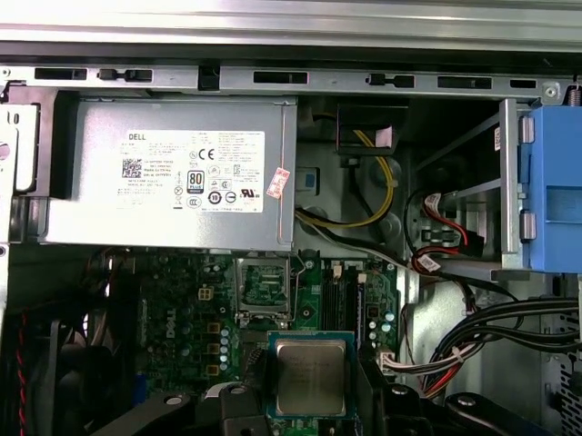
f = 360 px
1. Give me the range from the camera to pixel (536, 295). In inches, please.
11.2
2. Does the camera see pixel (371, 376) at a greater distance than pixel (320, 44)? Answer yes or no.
No.
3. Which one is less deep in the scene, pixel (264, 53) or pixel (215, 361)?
pixel (264, 53)
